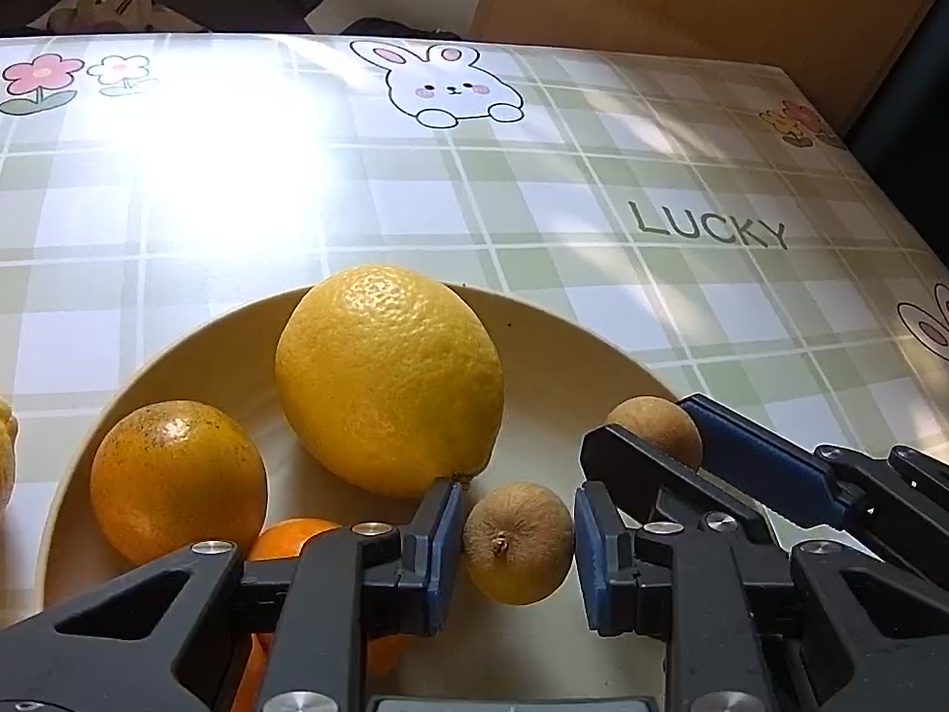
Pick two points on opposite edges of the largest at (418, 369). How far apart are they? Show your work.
True span ≈ 5.3 cm
Opposite edges: (287, 417), (493, 342)
Apparent span = √((493 − 287)² + (417 − 342)²) = 219 px
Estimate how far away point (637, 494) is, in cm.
17.1
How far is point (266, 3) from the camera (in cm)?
82.0
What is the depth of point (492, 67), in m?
0.356
